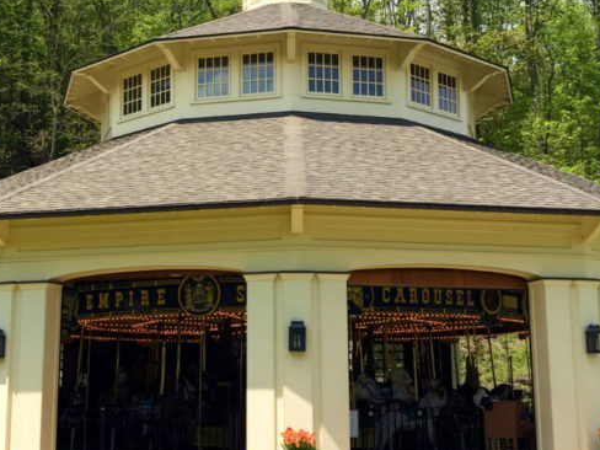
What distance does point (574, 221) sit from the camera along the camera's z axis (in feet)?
45.0

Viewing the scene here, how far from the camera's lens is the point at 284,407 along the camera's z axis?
41.1 ft

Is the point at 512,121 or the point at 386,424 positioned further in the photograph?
the point at 512,121

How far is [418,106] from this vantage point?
1798 centimetres

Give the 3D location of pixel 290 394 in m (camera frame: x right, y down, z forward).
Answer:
(-0.13, 2.40, 12.56)

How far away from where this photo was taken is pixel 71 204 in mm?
13012

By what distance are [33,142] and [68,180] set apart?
24.5 m

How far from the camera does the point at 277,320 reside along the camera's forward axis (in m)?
12.8

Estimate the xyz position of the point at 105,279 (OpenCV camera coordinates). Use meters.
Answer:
(-3.40, 0.96, 15.43)

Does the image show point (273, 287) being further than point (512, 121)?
No

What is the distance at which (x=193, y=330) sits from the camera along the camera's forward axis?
1941 centimetres

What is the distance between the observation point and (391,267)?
44.1 feet

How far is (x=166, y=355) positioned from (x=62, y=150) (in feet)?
66.9

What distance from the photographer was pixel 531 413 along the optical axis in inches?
633

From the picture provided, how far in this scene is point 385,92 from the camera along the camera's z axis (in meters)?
17.7

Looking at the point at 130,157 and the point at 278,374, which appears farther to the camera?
the point at 130,157

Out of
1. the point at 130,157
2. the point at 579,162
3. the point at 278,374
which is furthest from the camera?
the point at 579,162

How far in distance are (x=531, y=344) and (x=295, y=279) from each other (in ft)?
13.4

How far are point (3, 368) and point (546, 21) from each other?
3414 cm

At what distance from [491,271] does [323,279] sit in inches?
111

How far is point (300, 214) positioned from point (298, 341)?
5.86ft

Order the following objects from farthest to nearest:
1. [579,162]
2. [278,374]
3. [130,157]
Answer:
1. [579,162]
2. [130,157]
3. [278,374]

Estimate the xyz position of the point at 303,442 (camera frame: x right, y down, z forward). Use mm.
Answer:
(42, 2940, 11964)
